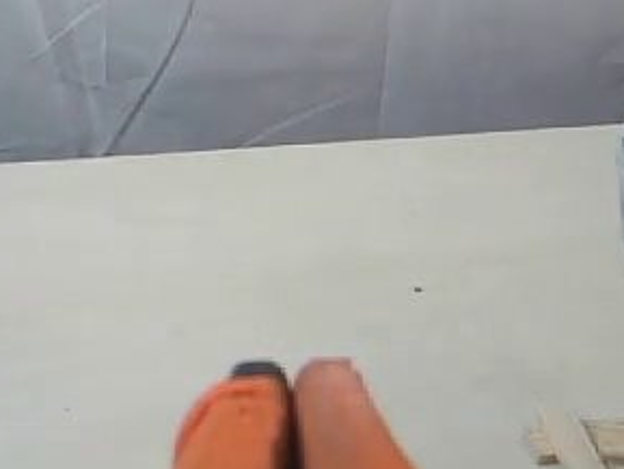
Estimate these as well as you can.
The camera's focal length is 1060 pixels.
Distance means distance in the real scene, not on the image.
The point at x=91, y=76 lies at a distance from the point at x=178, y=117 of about 8.5 centimetres.
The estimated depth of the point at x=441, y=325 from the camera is 62.4 centimetres.
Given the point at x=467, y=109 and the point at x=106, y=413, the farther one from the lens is the point at x=467, y=109.
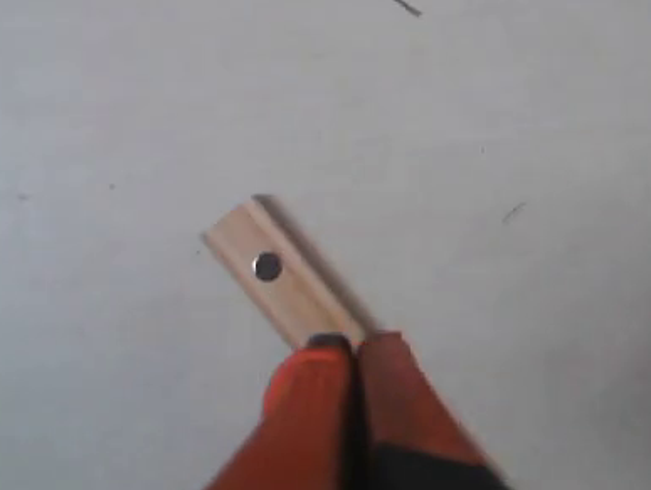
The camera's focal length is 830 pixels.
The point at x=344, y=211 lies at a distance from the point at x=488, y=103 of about 4.9 centimetres.
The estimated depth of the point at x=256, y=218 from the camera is 21.8 centimetres.
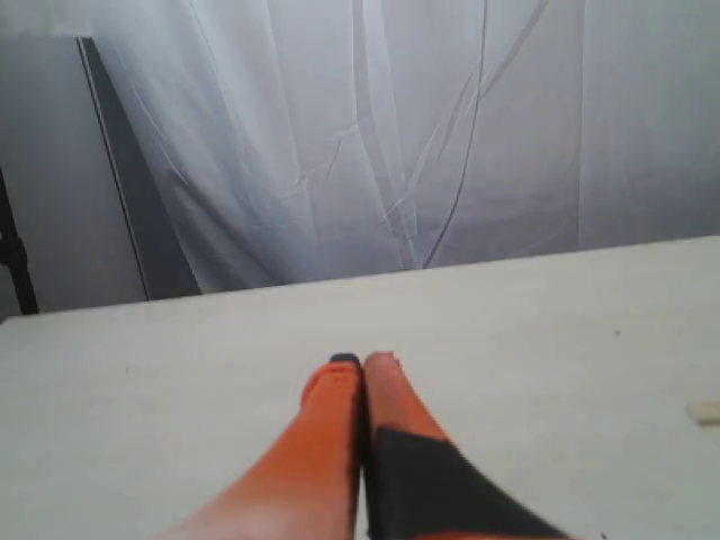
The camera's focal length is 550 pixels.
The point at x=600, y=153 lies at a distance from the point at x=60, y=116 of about 81.5 centimetres.
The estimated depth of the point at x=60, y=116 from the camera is 86.1 centimetres.
